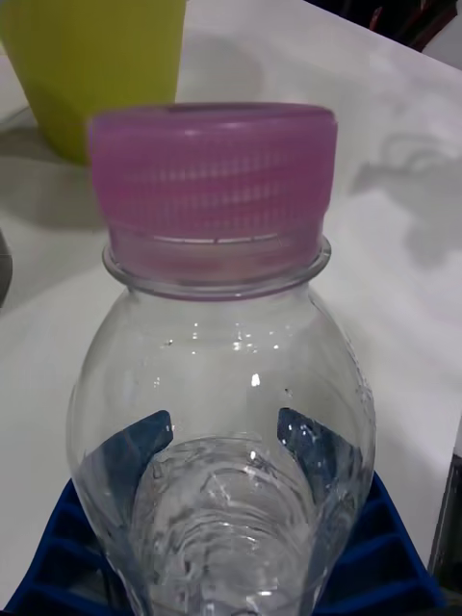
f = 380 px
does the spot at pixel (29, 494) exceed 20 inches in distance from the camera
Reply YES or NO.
NO.
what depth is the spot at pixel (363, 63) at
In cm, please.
63.2 centimeters.
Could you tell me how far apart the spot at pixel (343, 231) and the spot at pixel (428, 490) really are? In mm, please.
It comes to 285 millimeters.
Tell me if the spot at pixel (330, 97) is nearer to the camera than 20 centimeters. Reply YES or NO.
NO.
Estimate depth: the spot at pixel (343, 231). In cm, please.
The camera is 45.5 centimeters from the spot at pixel (343, 231).
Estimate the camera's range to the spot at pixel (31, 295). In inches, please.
It's 14.0 inches away.
